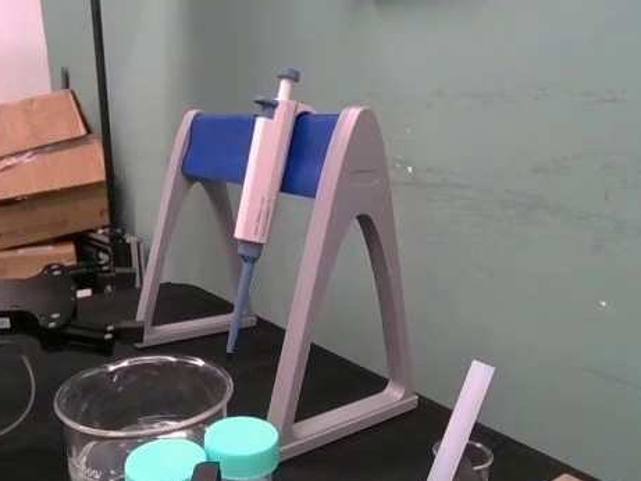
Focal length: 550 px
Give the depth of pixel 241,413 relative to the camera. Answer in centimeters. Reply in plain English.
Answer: The distance between the lens and pixel 241,413 is 49.9 cm.
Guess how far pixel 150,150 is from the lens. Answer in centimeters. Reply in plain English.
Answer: Seen from the camera, pixel 150,150 lies at a depth of 164.5 cm.
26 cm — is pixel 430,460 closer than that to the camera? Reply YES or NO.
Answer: NO
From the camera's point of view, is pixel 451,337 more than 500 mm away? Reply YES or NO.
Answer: YES
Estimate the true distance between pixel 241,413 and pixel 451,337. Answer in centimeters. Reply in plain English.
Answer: The segment joining pixel 241,413 and pixel 451,337 has a length of 44.7 cm.
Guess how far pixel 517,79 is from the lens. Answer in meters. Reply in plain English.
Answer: Relative to the camera, pixel 517,79 sits at a depth of 0.723 m.
